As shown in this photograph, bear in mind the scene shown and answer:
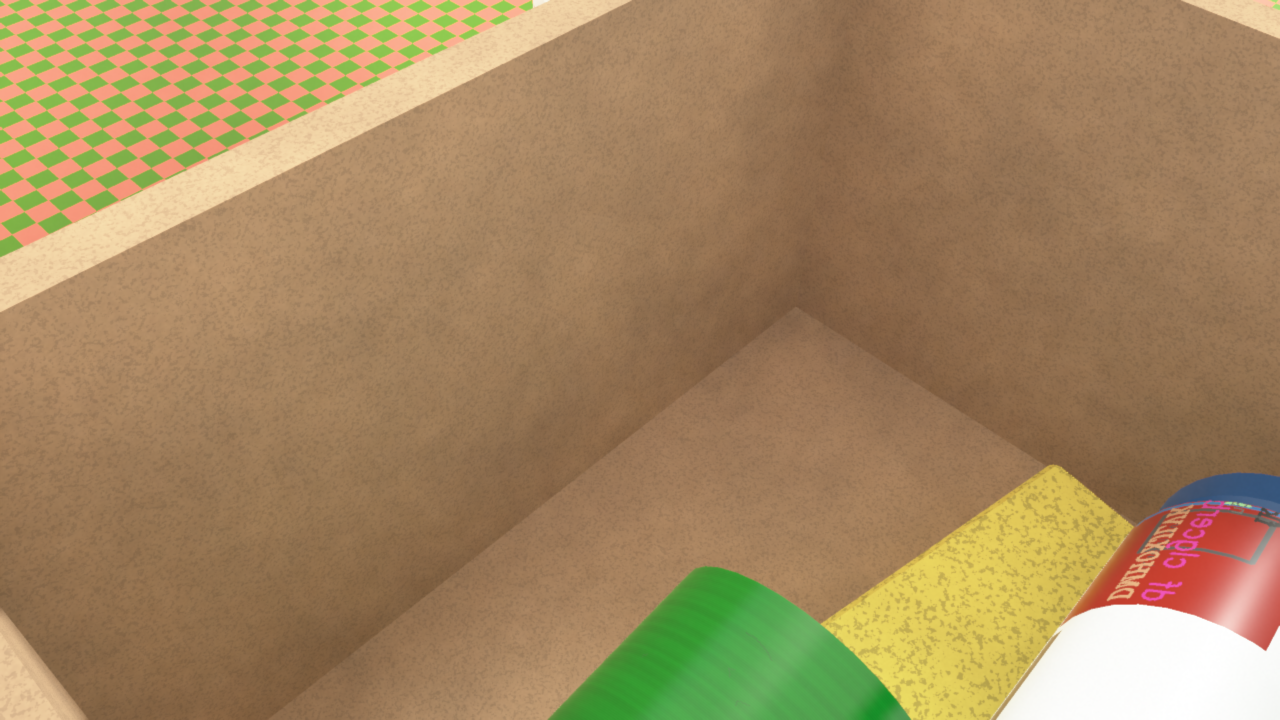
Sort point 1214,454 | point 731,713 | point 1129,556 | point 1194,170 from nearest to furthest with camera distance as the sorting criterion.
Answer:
point 731,713
point 1129,556
point 1194,170
point 1214,454

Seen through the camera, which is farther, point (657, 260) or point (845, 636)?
point (657, 260)

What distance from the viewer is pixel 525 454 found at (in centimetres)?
33.3

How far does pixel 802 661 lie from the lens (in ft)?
0.688

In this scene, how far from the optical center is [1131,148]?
29.2cm

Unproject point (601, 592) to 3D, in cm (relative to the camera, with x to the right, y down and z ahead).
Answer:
(-1.2, 7.2, 33.7)

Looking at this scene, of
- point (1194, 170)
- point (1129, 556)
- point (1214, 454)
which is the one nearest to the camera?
point (1129, 556)

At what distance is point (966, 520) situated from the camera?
14.16 inches

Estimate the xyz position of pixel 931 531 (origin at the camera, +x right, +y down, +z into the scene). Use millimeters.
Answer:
(96, 56, 356)

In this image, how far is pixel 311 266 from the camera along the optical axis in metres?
0.226

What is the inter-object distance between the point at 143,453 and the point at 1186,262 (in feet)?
0.876

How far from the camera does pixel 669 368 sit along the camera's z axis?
0.375 meters

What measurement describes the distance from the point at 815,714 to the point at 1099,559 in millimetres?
139

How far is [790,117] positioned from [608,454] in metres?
0.128

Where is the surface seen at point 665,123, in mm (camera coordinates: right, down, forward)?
(7, -64, 294)

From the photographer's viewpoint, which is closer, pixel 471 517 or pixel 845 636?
pixel 845 636

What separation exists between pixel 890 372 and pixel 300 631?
226mm

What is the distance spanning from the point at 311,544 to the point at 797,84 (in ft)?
0.643

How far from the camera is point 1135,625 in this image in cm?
22.0

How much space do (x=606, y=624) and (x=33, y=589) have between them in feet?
0.531

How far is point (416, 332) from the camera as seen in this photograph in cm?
26.3

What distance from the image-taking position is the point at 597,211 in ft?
0.959
